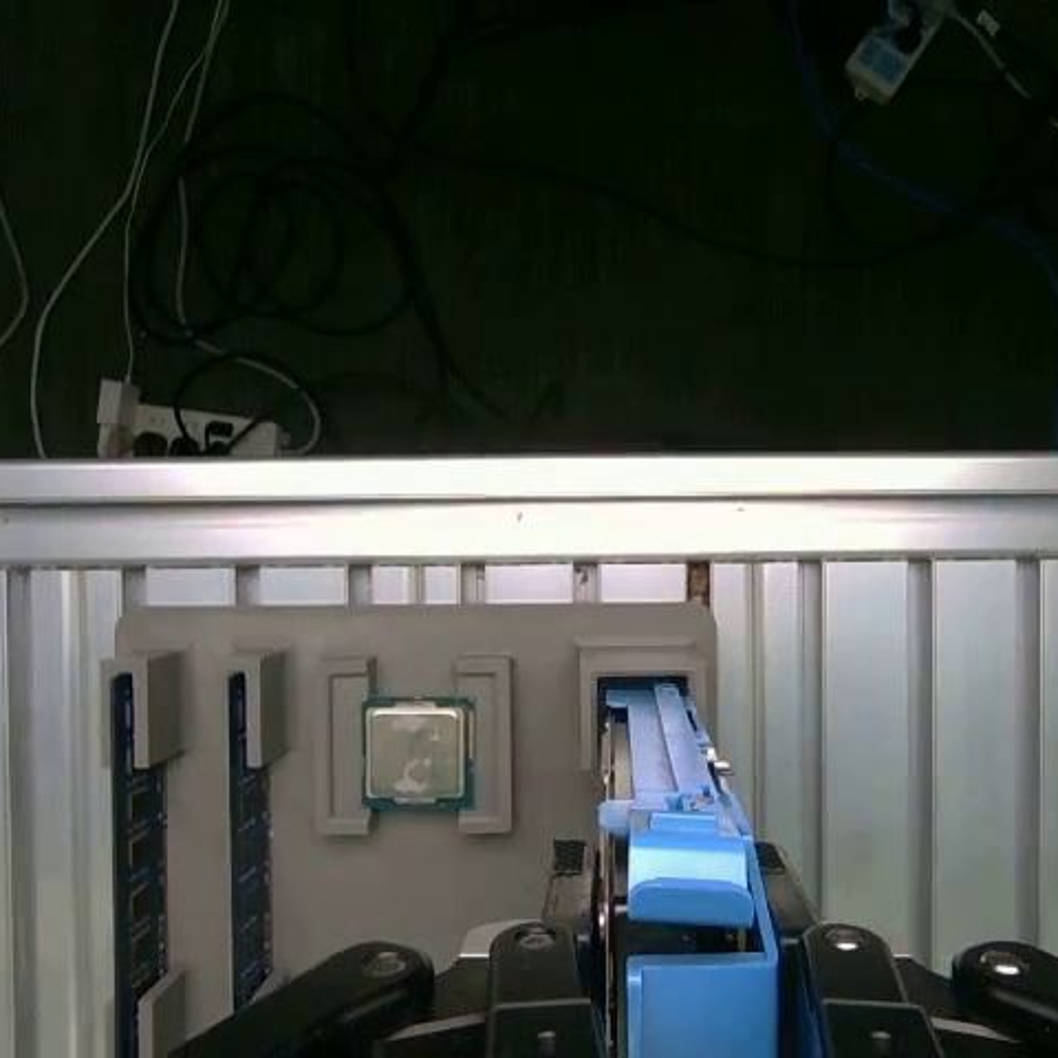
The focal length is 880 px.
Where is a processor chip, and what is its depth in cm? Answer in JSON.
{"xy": [417, 750], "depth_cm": 28.7}
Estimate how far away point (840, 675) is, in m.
0.313
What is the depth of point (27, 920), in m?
0.305
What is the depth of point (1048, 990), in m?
0.102
